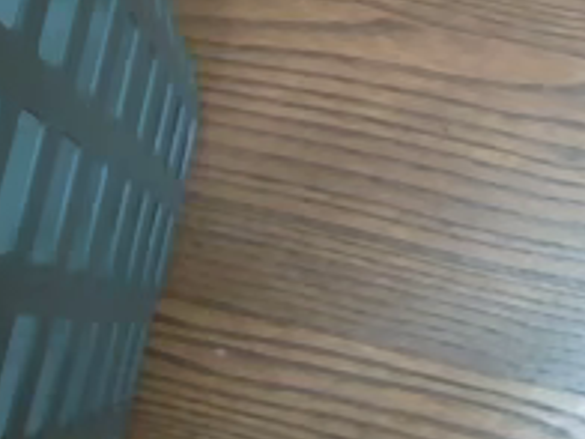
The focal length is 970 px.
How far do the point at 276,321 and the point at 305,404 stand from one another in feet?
0.10

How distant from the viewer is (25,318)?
0.21 metres

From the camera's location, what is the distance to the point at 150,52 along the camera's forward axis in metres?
0.27

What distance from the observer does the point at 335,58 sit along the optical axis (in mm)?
370

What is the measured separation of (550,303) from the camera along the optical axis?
1.131 feet

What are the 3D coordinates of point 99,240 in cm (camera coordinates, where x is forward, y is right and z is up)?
(25.6, -4.8, -0.5)

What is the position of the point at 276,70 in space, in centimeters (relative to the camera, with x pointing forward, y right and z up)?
(37.3, -0.5, 5.7)

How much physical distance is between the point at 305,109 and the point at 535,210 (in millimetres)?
94

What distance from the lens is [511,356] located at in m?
0.34

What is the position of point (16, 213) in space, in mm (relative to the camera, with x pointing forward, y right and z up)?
(187, -51, 1)

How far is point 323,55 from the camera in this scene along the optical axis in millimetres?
371

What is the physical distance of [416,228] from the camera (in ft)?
1.17

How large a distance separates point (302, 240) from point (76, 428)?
0.392ft

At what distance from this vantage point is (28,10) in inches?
6.79

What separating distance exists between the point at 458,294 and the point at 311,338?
5.5cm

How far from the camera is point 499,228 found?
0.35 m

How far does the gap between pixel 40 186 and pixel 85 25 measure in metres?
0.04

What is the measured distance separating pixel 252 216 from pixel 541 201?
0.352ft
